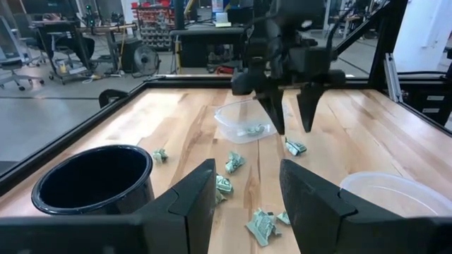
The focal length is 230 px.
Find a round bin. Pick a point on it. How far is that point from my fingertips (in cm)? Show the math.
Where the fingertips would meet: at (249, 169), depth ≈ 11.0 cm
Round bin: at (97, 183), depth ≈ 27.5 cm
Forward = object depth − fingertip depth = 27.5 − 11.0 = 16.5 cm
Right of the fingertips ≈ -16.8 cm
Down from the fingertips ≈ 4.7 cm
Straight-line distance = √(forward² + right² + down²) = √(16.5² + (-16.8)² + 4.7²) = 24.0 cm
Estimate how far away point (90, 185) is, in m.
0.270
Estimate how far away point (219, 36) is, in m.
1.067
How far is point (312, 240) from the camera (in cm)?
7.4
